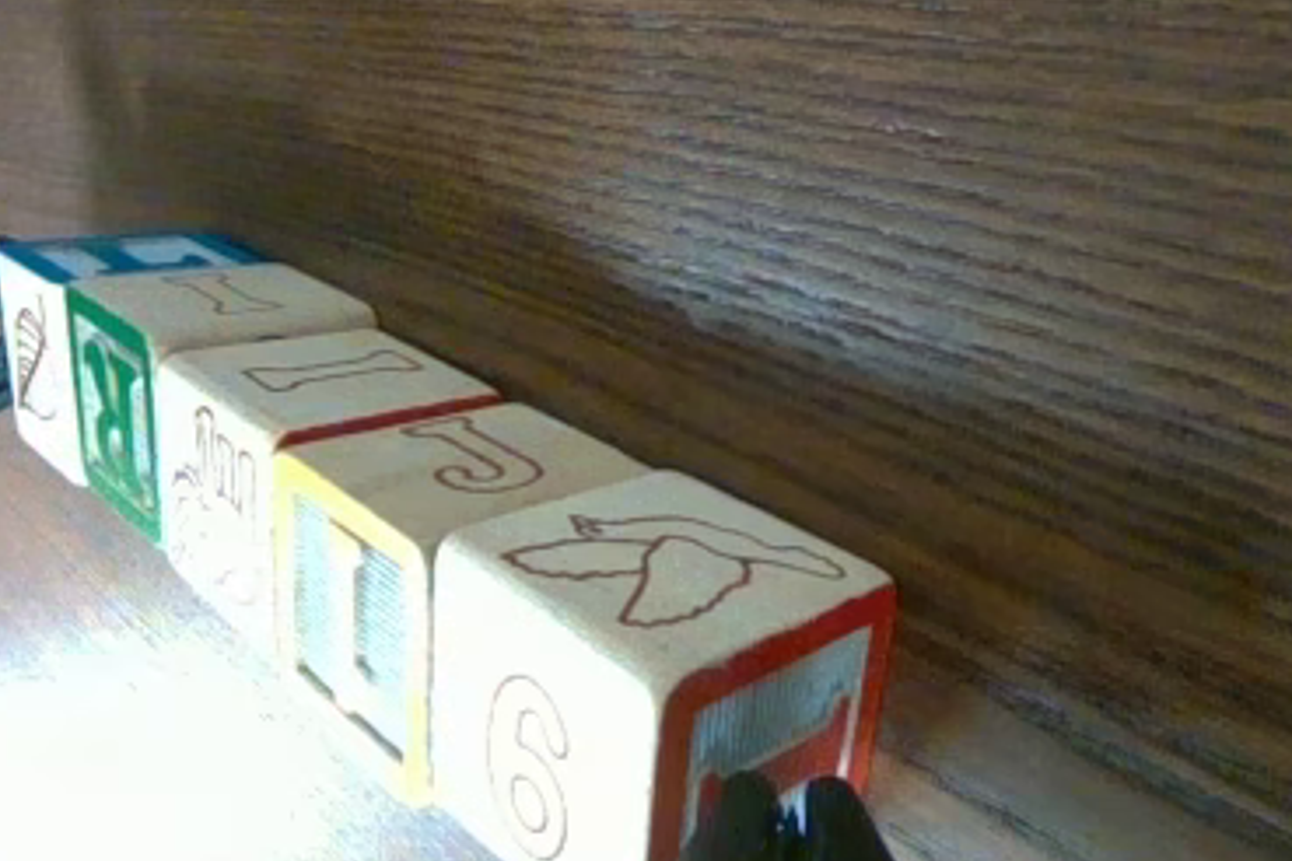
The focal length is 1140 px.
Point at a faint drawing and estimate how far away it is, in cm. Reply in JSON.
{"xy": [688, 558], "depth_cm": 10.2}
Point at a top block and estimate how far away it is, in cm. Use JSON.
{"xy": [40, 264], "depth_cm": 16.4}
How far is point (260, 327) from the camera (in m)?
0.147
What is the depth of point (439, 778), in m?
0.106
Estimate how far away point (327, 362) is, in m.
0.140
